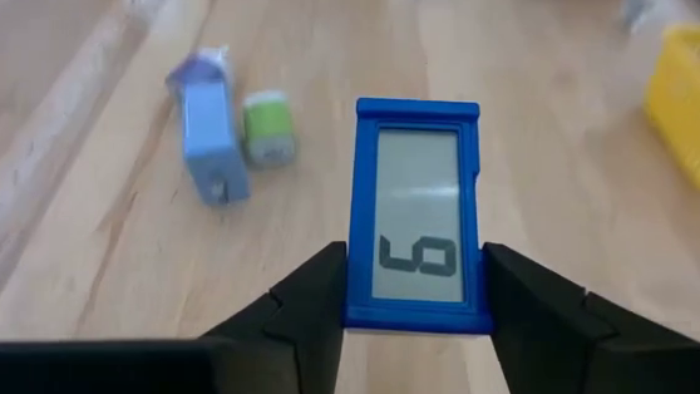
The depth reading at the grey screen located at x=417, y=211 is 103 millimetres.
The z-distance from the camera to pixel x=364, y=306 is 94 millimetres.
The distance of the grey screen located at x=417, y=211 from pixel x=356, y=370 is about 123 millimetres.
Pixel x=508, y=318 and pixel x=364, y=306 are 32 millimetres apart.
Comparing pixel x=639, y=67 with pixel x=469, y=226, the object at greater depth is pixel x=639, y=67.
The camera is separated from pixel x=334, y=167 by 269 millimetres.
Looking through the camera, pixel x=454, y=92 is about 312 millimetres away.
